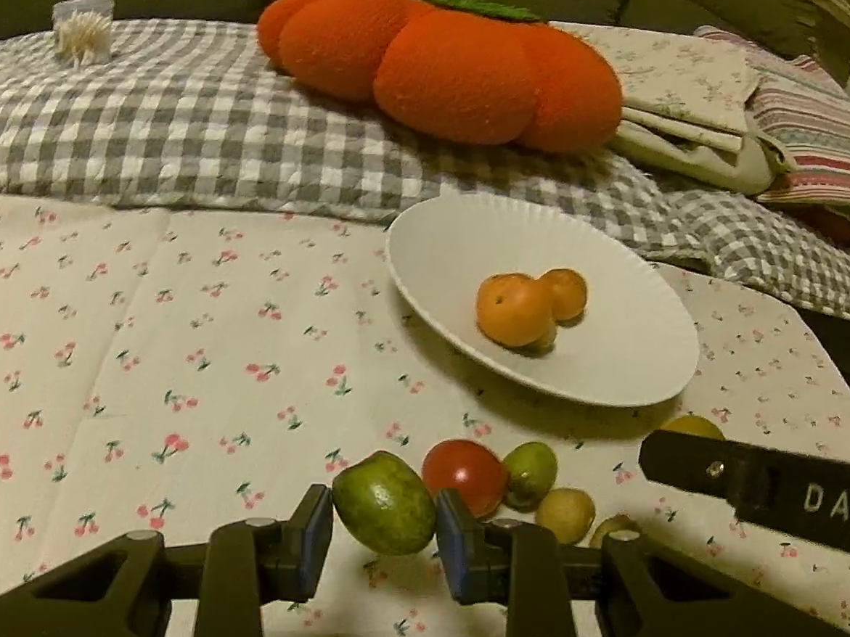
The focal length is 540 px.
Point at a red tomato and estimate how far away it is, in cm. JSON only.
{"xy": [462, 470], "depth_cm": 22.2}
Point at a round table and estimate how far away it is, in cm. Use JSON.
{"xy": [101, 348], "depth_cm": 26.7}
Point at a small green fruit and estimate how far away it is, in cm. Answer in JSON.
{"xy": [529, 474], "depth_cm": 23.9}
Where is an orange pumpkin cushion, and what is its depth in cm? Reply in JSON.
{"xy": [443, 65], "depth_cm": 35.3}
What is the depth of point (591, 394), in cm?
26.6
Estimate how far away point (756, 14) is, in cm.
73.4
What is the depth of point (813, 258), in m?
0.510
